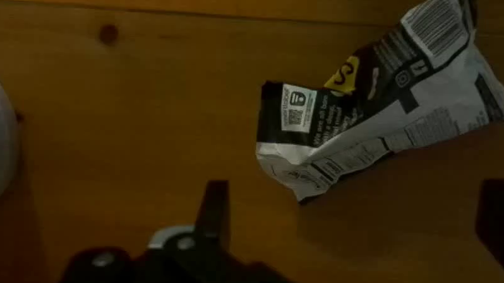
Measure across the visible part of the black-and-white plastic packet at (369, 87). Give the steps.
True size: about 14.9 cm
Opposite edges: (257, 130), (477, 48)
Size in pixels = sqrt((477 - 257)^2 + (130 - 48)^2) = 235 px
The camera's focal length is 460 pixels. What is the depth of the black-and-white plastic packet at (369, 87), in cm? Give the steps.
Distance from the camera = focal length * true size / size in pixels = 460 * 14.9 / 235 = 29.2 cm
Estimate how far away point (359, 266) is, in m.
0.376
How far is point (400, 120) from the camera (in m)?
0.288
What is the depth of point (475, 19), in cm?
28.2
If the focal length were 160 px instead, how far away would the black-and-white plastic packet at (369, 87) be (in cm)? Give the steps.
Distance from the camera = focal length * true size / size in pixels = 160 * 14.9 / 235 = 10.1 cm
